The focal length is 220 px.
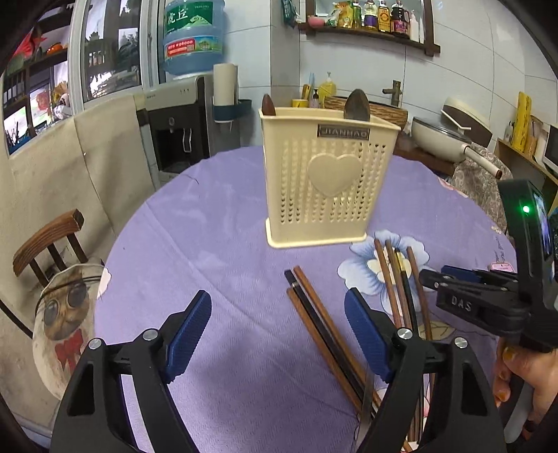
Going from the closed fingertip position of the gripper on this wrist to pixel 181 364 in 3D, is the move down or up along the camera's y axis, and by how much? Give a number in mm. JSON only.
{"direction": "down", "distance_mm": 17}

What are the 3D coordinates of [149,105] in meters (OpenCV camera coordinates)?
(-0.543, -0.540, 0.653)

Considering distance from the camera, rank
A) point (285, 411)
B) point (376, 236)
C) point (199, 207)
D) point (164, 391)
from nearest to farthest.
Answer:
1. point (164, 391)
2. point (285, 411)
3. point (376, 236)
4. point (199, 207)

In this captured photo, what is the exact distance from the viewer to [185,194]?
357mm

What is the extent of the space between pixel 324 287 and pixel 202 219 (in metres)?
0.199

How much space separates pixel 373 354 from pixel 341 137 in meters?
0.174

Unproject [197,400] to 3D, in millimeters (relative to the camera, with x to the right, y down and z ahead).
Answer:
(-65, 133, 123)

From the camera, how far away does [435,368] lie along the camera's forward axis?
0.055 meters

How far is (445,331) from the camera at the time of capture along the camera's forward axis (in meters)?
0.158

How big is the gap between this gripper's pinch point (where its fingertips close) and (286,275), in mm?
93

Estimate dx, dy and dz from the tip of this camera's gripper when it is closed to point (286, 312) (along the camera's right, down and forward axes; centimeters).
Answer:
(0.7, 3.9, 6.3)

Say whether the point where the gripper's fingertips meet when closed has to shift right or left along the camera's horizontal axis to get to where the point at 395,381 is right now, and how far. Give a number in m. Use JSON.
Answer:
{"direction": "right", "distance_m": 0.037}

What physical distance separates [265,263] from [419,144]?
82.2 centimetres

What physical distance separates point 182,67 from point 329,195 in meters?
0.837

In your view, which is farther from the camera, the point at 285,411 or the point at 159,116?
the point at 159,116

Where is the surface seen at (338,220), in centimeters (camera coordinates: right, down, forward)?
(7.0, -1.7, 24.6)

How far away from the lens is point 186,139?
746mm

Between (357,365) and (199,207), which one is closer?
(357,365)

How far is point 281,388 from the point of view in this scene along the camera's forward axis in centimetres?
13.7

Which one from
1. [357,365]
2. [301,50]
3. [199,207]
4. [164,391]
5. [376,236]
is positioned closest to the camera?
[164,391]

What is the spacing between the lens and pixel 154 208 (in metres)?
0.327

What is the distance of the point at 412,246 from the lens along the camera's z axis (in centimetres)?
25.8

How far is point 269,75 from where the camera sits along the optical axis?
2.342ft

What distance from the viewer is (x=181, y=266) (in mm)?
234

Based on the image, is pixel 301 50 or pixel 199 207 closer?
pixel 199 207

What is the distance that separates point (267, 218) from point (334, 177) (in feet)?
0.424

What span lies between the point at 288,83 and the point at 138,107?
725 mm
